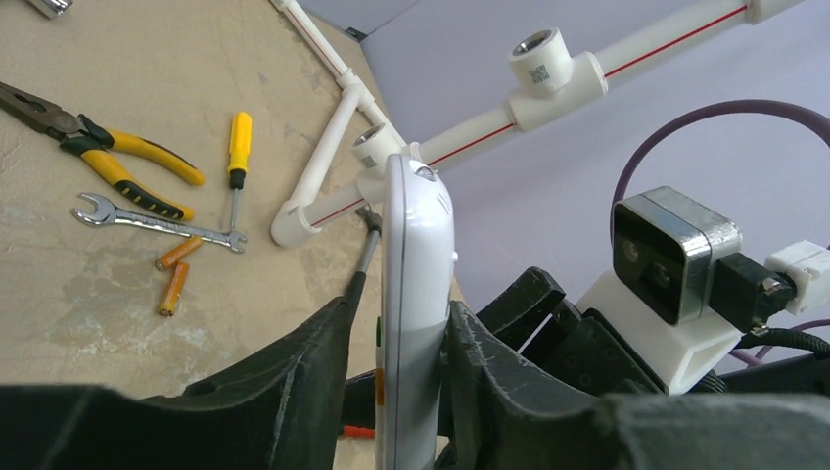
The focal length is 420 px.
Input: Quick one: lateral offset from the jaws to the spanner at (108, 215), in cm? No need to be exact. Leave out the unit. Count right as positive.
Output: -22
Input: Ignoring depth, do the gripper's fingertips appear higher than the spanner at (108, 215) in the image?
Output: no
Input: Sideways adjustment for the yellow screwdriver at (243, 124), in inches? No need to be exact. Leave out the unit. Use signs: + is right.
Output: -7
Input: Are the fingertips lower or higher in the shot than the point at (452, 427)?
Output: higher
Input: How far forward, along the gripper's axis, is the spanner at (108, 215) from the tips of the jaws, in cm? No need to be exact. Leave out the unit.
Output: 13
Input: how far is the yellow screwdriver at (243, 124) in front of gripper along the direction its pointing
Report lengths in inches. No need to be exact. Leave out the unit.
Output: 12
